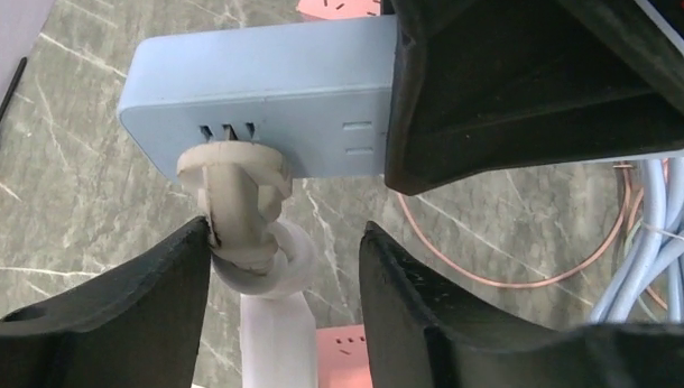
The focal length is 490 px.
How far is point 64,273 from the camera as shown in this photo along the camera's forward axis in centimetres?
39.5

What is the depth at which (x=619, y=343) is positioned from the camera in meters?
0.035

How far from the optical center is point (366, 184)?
385 millimetres

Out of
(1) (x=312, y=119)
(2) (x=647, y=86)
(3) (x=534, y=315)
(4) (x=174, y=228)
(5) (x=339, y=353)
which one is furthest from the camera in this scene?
(4) (x=174, y=228)

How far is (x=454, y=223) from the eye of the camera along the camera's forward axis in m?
0.368

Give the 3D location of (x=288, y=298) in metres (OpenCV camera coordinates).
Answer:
(-0.020, 0.038, 0.177)

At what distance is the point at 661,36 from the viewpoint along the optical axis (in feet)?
0.271

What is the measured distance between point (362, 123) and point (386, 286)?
4.8 centimetres

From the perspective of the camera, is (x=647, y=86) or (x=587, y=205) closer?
(x=647, y=86)

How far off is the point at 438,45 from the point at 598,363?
0.069m

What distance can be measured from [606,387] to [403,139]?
0.299 feet

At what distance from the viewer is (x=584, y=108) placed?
111mm

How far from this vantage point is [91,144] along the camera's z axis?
428 millimetres

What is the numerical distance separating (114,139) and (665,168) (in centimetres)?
40.7

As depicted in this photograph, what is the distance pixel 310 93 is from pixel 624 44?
0.066 metres

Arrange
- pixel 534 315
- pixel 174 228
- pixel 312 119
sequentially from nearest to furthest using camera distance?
pixel 312 119
pixel 534 315
pixel 174 228

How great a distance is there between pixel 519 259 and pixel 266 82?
0.287 meters

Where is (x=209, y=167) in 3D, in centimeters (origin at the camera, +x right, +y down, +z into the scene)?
(-3.3, -0.7, 11.9)

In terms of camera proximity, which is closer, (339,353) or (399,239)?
(339,353)

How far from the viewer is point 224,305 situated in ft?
1.220

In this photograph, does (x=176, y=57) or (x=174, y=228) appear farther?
(x=174, y=228)

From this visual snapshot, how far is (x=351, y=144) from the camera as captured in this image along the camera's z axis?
0.133 meters

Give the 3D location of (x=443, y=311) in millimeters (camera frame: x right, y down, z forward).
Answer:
(17, 19, 82)
